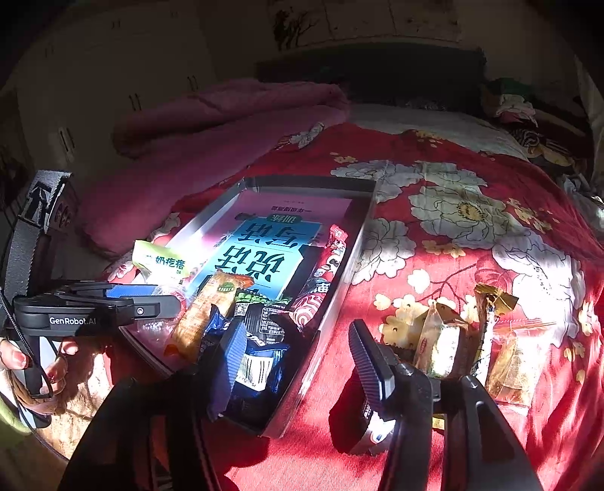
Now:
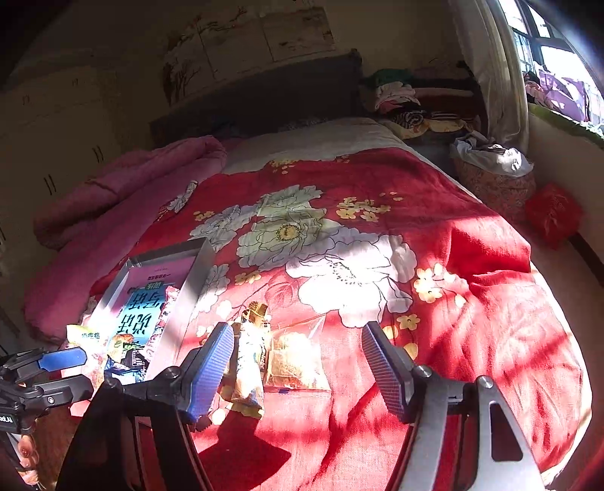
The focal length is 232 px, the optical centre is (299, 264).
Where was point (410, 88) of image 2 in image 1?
[531, 107]
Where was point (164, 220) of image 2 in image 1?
[285, 152]
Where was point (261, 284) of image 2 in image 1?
[467, 263]
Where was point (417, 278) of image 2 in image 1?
[581, 309]
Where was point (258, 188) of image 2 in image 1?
[405, 152]
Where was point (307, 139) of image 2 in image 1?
[433, 121]
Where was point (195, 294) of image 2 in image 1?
[363, 247]
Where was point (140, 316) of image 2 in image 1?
[261, 254]
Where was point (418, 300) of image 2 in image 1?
[581, 330]
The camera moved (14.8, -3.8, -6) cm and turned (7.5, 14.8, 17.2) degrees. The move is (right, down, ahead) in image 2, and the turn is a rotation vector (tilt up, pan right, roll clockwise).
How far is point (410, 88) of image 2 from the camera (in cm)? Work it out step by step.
Same point in image 1: (531, 107)
Lens distortion: too large to triangulate
Depth by eye ≈ 109.6 cm
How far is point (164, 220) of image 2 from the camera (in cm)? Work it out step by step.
Same point in image 1: (285, 152)
Lens distortion: too large to triangulate
Depth by eye ≈ 55.9 cm
